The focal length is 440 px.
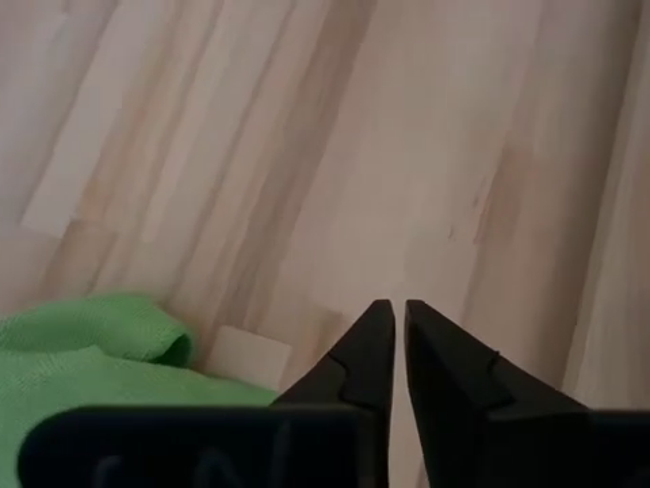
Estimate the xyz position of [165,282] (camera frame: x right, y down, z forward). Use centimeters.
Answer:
(-8.8, 2.2, 25.3)

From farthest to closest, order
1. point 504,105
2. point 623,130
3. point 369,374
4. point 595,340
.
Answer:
point 504,105 → point 623,130 → point 595,340 → point 369,374

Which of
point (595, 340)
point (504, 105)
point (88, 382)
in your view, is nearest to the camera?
point (88, 382)

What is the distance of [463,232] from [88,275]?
21.9 centimetres

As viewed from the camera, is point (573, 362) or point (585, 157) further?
point (585, 157)

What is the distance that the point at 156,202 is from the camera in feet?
0.85

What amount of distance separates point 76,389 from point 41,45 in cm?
19.8

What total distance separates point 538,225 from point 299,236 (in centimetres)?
15.6

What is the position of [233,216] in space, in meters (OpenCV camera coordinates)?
(-0.053, -0.016, 0.261)

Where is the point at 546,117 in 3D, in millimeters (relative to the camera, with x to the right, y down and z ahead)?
(152, -87, 288)

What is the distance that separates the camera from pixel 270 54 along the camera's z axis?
0.28 meters

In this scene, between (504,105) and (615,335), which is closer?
(615,335)

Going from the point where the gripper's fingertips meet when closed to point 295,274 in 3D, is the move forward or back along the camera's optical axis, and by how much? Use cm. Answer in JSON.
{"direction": "forward", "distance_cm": 15.2}

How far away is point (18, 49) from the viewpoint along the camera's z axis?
264 mm

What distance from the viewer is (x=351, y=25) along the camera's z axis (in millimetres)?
284

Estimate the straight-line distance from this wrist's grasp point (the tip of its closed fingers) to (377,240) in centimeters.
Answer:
16.0

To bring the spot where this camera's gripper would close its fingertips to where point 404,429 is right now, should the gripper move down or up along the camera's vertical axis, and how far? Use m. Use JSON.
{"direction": "down", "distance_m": 0.088}

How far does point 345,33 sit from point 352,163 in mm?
87

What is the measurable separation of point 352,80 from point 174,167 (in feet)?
0.40

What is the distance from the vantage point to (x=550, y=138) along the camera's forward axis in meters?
0.29

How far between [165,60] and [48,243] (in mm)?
124

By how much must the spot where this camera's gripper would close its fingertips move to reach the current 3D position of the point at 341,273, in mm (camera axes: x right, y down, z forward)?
(-9, -3, 154)

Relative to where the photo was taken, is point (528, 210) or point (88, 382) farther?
point (528, 210)

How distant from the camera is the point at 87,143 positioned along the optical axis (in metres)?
0.26

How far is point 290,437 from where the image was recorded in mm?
35

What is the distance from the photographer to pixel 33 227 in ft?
0.82

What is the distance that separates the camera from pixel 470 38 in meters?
0.29
